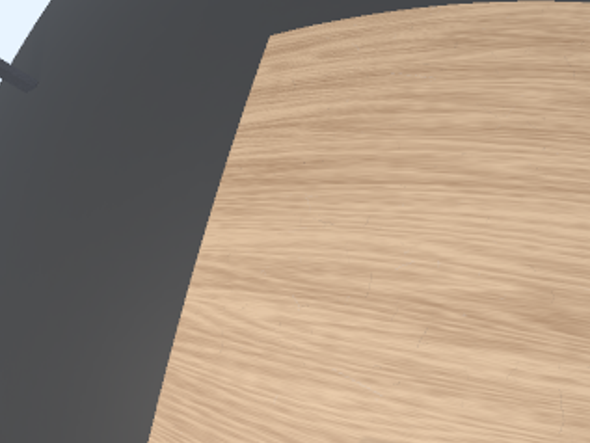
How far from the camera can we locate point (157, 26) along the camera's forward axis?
195.3cm

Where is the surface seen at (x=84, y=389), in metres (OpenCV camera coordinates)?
(-0.667, 0.513, 1.179)

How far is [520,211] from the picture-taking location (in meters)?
0.204

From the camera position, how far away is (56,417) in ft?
3.940

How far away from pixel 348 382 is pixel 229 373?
77mm

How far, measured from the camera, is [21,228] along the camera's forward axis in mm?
1877

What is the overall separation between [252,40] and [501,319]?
147.9 cm

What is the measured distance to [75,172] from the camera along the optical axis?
5.758 ft

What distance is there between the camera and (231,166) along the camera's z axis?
1.042 feet

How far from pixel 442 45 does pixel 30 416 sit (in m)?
1.695

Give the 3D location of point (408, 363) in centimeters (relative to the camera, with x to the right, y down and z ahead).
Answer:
(5.7, 6.8, 19.9)

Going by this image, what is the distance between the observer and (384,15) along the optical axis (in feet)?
1.018

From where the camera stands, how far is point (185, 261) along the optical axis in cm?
116.9

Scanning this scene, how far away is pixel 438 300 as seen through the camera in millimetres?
206

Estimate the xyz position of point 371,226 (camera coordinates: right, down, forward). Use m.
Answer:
(0.043, 0.002, 0.241)
